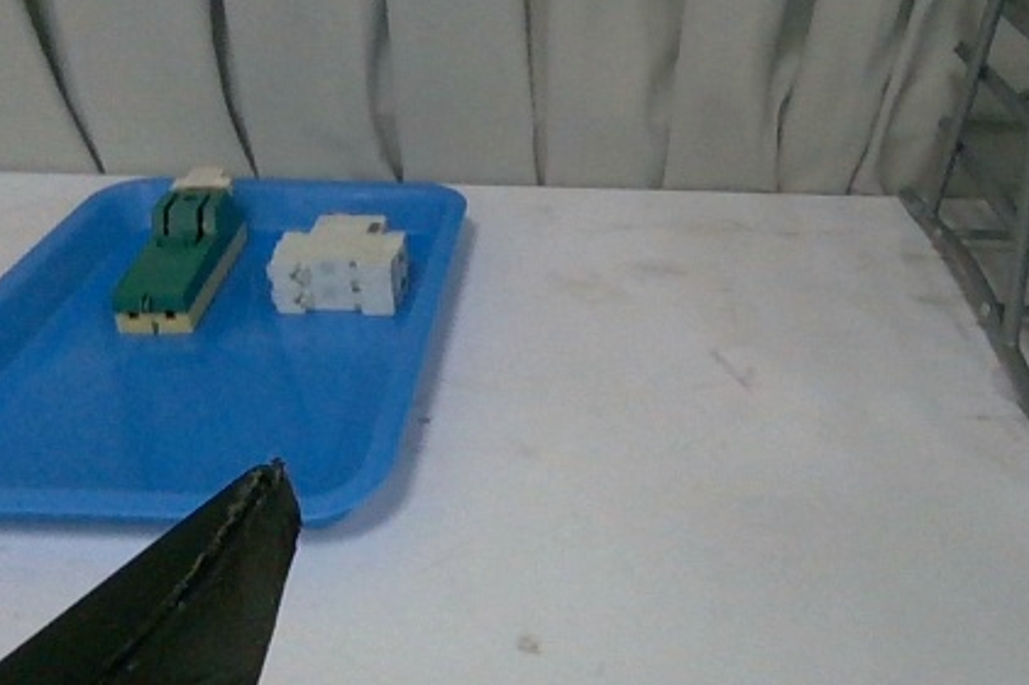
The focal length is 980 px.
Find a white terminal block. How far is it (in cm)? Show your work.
Pixel: (345, 265)
Endpoints: (270, 265), (406, 265)
Size in the image = 406 - 270 = 136 px
Actual size ≈ 8.2 cm
Distance = focal length * actual size / size in the image = 980 * 8.2 / 136 = 59.1 cm
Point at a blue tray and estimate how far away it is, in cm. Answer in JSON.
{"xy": [35, 414], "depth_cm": 52.0}
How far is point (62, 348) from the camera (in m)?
0.572
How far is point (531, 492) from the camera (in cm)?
47.7
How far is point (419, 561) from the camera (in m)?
0.438
